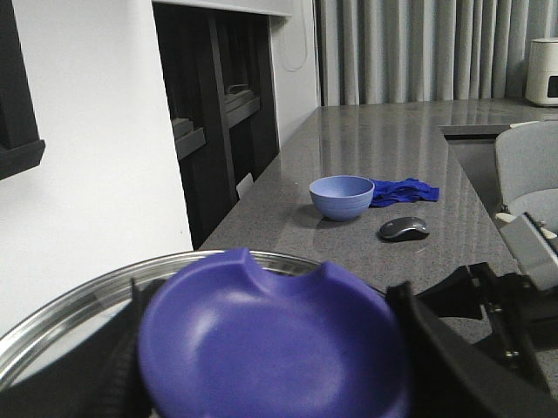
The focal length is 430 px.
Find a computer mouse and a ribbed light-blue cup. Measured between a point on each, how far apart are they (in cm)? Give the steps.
Computer mouse: at (407, 228), depth ≈ 83.2 cm
Ribbed light-blue cup: at (342, 198), depth ≈ 89.1 cm
Difference in the image plane ≈ 13.1 cm
Depth difference = 89.1 - 83.2 = 5.9 cm
Straight-line distance = √(difference in the image plane² + depth difference²) = √(13.1² + 5.9²) = 14.4 cm
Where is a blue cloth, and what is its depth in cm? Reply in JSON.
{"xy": [407, 191], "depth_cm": 103.0}
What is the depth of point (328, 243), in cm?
85.5
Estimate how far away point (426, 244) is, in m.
0.824
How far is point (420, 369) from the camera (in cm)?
8.4
